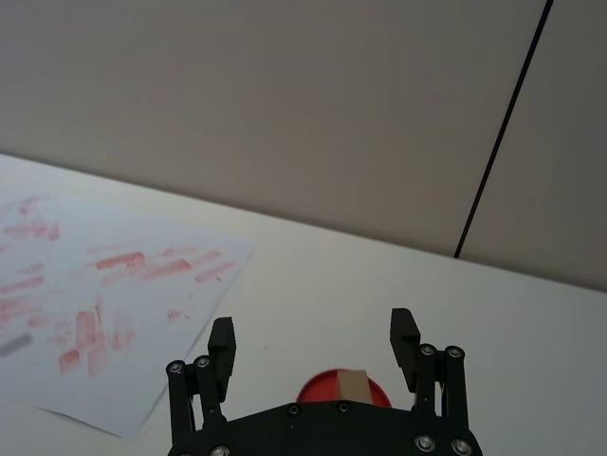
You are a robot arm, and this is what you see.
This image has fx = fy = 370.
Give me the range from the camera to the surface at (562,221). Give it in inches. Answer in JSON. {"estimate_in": 13.1}
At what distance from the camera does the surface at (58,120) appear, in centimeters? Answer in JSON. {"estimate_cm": 44.8}
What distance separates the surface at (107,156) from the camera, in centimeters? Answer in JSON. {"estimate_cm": 45.6}
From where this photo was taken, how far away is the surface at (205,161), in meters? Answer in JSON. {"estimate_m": 0.416}
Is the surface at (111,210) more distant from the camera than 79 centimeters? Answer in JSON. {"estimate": false}
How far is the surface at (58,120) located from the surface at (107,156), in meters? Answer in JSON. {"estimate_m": 0.071}
